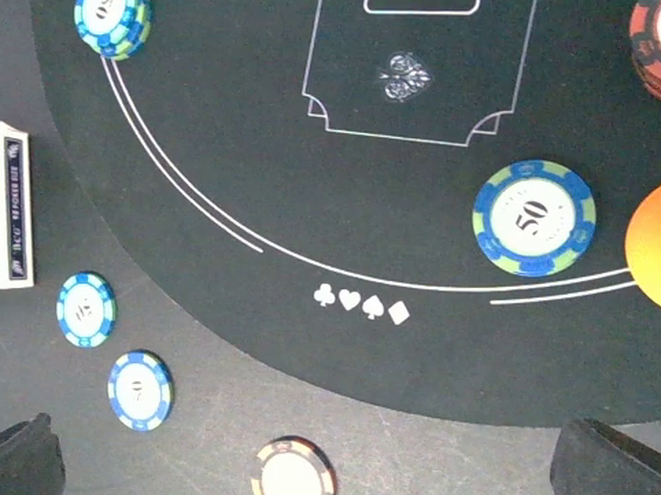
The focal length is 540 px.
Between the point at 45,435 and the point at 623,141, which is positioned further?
the point at 623,141

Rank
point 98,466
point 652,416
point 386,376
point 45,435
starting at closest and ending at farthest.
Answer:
point 45,435, point 652,416, point 386,376, point 98,466

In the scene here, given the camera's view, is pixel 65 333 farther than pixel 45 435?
Yes

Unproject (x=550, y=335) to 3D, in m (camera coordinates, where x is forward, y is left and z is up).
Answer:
(0.197, -0.079, -0.032)

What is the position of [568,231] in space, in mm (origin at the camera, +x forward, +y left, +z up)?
(190, -81, 6)

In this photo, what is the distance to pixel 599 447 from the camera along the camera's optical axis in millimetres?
82

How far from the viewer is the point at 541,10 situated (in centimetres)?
20.1

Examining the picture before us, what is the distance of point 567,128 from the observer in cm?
19.7

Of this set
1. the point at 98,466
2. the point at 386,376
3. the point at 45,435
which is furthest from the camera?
the point at 98,466

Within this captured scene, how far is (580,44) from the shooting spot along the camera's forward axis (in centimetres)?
19.6

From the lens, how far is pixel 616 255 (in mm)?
190

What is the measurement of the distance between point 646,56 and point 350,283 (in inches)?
4.98

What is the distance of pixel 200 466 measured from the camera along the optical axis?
0.830 feet

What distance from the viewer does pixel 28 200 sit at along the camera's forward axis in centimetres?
29.6

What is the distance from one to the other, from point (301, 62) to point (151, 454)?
0.20 m

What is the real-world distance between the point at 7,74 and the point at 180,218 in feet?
0.52

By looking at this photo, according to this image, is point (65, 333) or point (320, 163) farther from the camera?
point (65, 333)

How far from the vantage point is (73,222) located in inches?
11.24

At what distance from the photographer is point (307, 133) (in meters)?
0.23

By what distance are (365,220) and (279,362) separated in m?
0.07

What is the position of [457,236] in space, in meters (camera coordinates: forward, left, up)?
(0.210, -0.048, 0.004)

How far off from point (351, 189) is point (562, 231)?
8.1 centimetres

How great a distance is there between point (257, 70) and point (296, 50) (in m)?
0.02
